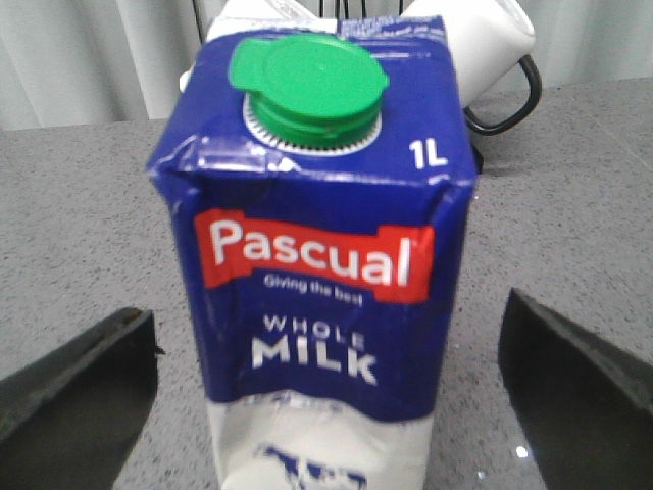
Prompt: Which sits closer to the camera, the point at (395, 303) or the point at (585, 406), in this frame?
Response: the point at (585, 406)

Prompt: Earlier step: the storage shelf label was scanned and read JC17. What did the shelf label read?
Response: JC17

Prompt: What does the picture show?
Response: A blue and white Pascual whole milk carton with a green cap stands on a speckled grey surface between dark gripper fingers, with white items behind it.

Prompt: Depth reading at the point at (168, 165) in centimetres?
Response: about 11.0 centimeters

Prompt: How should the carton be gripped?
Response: Hold it upright by its sides with a gentle but firm grip, so it isn't crushed or spilled.

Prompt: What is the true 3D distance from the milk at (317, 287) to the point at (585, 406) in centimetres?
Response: about 6.5 centimeters

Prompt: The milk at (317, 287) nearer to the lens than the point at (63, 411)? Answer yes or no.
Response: no

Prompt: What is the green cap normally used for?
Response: It closes the carton and is opened to pour out what's inside.

